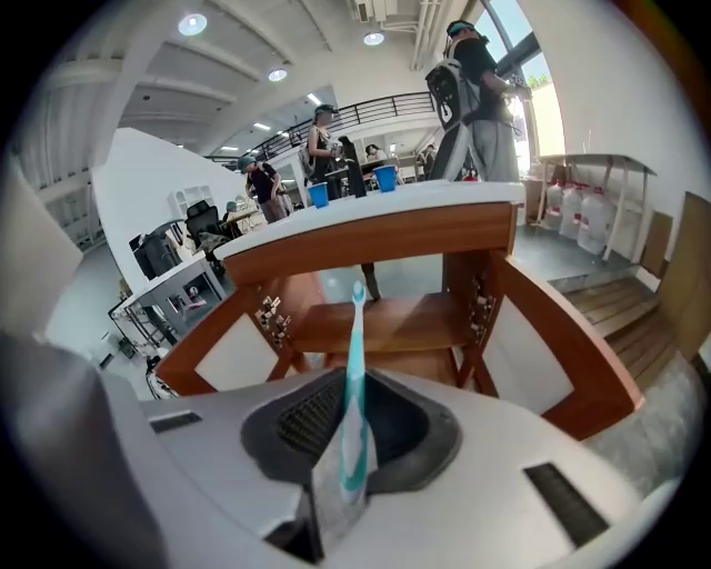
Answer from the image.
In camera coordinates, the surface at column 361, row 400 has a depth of 3.9 inches.
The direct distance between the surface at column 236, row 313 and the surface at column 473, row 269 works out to 21.0 inches.
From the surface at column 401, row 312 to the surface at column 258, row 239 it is 17.4 inches.
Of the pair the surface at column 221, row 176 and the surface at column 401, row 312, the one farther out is the surface at column 221, row 176.
